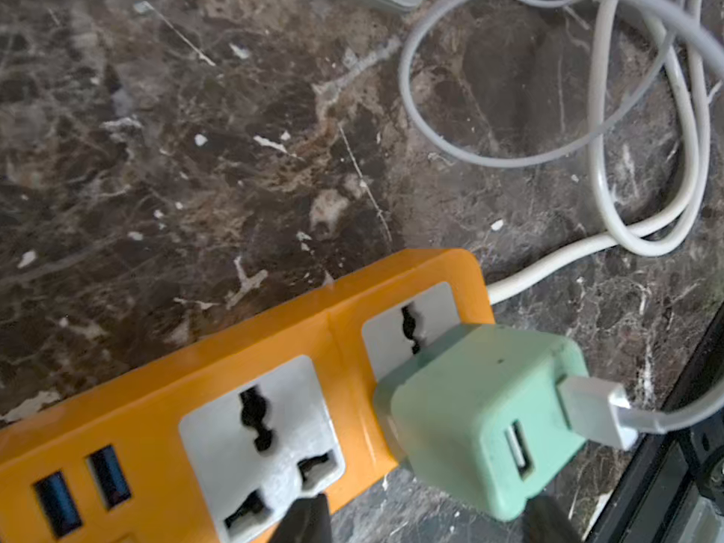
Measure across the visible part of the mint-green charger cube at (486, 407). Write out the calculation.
Real size ≈ 4.8 cm
Edges: (419, 479), (556, 334)
Size in pixels = √((556 - 419)² + (479 - 334)²) = 199 px
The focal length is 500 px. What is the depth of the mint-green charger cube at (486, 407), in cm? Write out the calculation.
Depth = focal length · real size / size in pixels = 500 · 4.8 / 199 = 12.1 cm
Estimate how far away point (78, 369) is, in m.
0.129
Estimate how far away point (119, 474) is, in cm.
11.0
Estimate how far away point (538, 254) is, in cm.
22.9
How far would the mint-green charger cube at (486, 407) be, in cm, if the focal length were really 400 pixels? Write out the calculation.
Depth = focal length · real size / size in pixels = 400 · 4.8 / 199 = 9.6 cm
